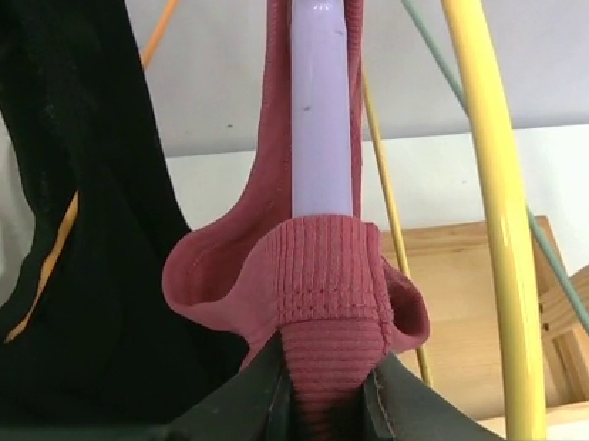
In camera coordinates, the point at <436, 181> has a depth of 731 mm.
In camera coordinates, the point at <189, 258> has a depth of 159 mm.
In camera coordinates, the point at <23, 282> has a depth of 227 mm.
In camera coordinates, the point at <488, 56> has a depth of 156 mm.
